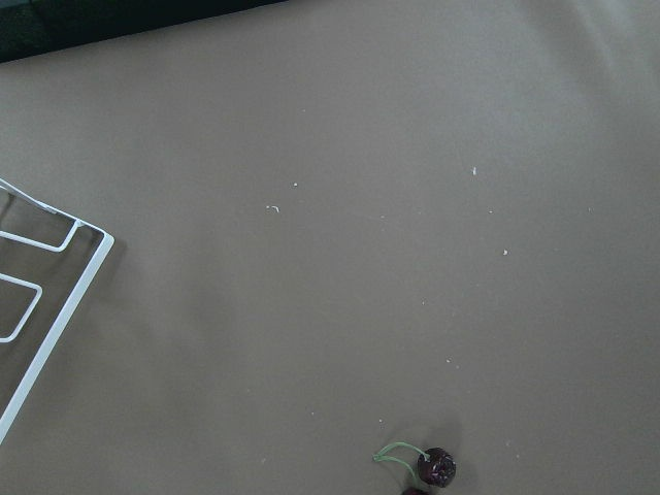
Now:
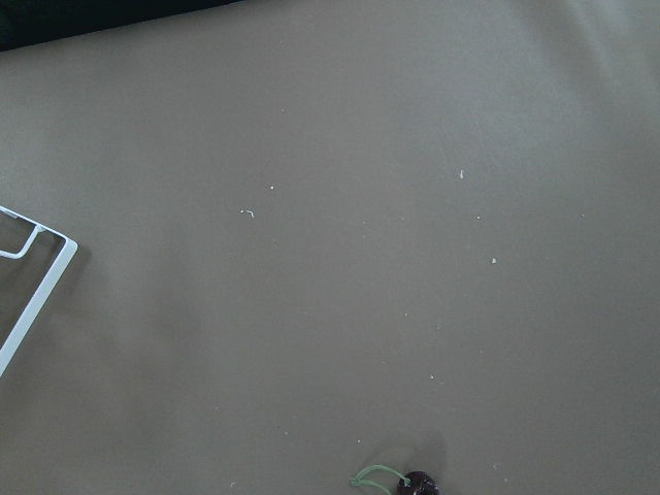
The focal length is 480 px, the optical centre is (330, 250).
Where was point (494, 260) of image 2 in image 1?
[506, 252]
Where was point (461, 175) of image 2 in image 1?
[474, 172]
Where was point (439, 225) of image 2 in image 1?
[454, 219]
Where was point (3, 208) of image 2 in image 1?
[43, 204]
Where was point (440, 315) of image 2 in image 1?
[456, 303]
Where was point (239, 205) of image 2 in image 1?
[265, 201]
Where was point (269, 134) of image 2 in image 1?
[292, 133]
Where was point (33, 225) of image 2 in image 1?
[73, 220]
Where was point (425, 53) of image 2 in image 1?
[439, 55]
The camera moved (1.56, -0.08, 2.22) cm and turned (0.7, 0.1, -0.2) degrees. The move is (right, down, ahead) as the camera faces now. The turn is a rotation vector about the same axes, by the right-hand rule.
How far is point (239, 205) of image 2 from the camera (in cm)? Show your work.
Match in image 1: (265, 201)
Lens distortion: small
With the camera's turn undone = (265, 201) rotated by (-0.7, -0.1, 0.2) degrees = (264, 207)
Parallax in x = 264 - 239 = 25 px
Pixels from centre = 264 - 330 = -66 px
Depth = (focal length × move right - pixels from centre × move ahead) / parallax = (480 × 1.56 - (-66) × 2.22) / 25 = (748.8 - (-146.52)) / 25 = 895.32 / 25 = 35.8 cm
